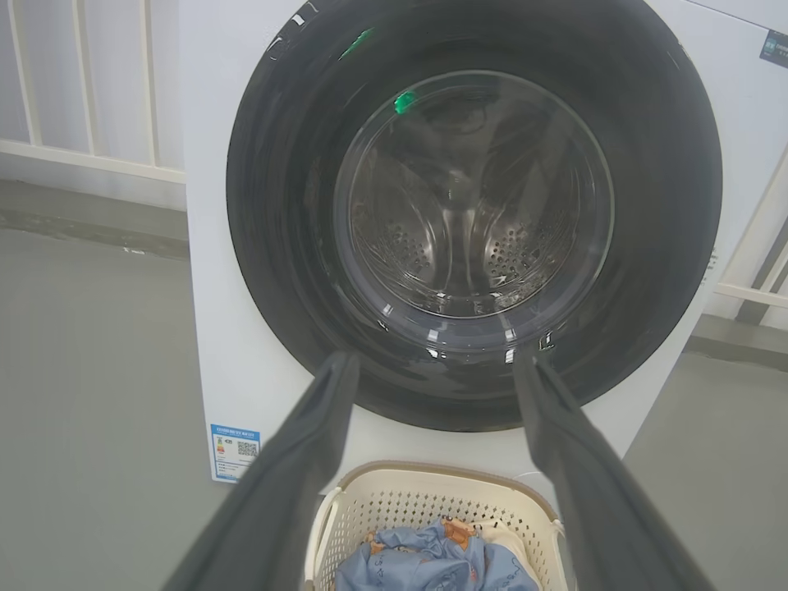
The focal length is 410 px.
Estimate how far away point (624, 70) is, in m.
0.342
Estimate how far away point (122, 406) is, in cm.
71.8
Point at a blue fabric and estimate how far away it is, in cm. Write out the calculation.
Position in the image: (441, 567)
Opposite edges: (349, 556), (515, 556)
Span in pixels = 515 - 349 = 166 px
Real span ≈ 20.6 cm
Depth = focal length * real span / span in pixels = 410 * 20.6 / 166 = 50.9 cm
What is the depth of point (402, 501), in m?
0.570
